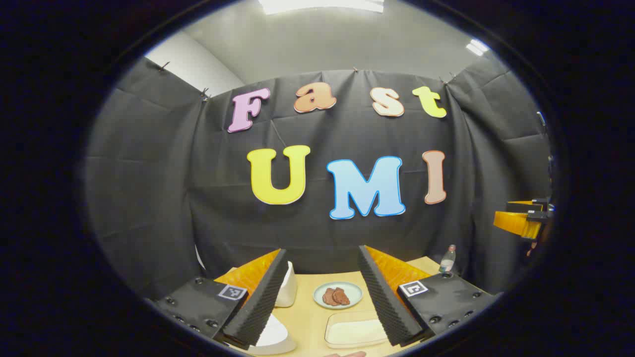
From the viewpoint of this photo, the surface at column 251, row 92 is 84.9 cm away.
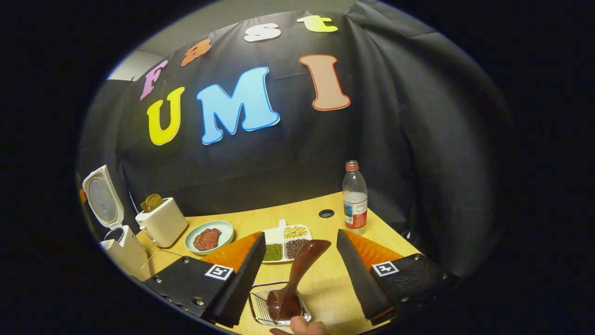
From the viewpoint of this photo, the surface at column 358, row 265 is 7.7 cm away.
